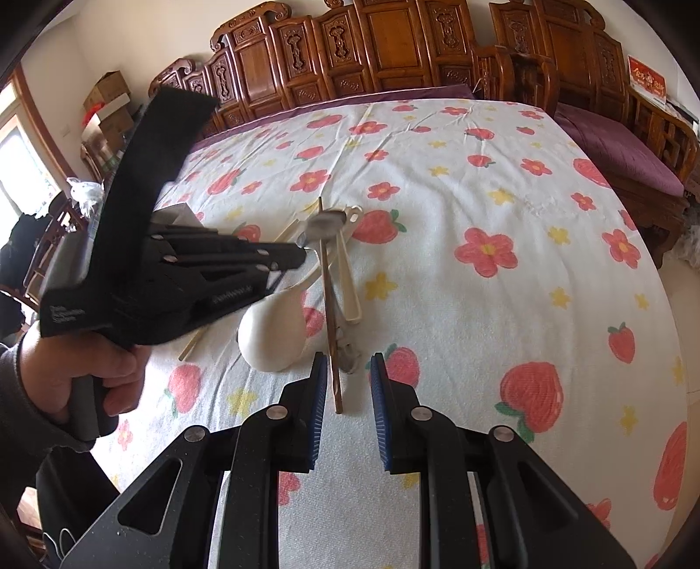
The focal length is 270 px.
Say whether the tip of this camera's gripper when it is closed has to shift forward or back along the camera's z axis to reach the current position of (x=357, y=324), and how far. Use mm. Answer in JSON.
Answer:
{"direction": "forward", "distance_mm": 70}

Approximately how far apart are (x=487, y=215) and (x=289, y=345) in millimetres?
214

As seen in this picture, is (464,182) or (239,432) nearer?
(239,432)

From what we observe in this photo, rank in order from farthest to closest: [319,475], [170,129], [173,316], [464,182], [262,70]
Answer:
[262,70] > [464,182] > [319,475] > [173,316] > [170,129]

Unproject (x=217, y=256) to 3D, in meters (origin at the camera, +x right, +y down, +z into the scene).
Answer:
(-0.069, -0.021, 0.130)

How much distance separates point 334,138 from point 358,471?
0.468 metres

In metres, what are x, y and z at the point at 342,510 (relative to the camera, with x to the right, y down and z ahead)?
(-0.003, 0.131, 0.126)

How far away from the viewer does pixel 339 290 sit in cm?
20.9

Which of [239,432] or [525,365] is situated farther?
[525,365]

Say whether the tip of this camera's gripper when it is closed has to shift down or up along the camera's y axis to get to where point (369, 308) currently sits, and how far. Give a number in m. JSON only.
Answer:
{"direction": "up", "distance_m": 0.026}

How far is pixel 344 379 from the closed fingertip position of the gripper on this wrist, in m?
0.052

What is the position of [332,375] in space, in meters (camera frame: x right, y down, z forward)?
(-0.011, 0.055, 0.179)

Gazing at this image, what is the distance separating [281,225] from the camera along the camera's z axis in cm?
29.5

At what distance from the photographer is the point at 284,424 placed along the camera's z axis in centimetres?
7.3

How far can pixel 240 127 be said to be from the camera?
114.6 centimetres

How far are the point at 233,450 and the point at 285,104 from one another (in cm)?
147.0

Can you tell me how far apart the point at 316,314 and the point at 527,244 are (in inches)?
7.70

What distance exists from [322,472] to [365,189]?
0.923ft

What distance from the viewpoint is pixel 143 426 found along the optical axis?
0.611 feet

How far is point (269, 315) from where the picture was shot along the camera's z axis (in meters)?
0.186

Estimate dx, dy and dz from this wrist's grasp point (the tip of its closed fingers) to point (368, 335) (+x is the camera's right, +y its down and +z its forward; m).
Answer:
(0.013, -0.008, 0.063)

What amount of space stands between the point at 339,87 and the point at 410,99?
40.8 centimetres

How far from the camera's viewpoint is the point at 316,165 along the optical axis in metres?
0.364

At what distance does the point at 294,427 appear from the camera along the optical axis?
0.074 meters

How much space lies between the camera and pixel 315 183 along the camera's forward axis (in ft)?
1.090

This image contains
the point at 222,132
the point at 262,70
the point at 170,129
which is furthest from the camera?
the point at 222,132

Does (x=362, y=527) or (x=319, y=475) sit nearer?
(x=362, y=527)
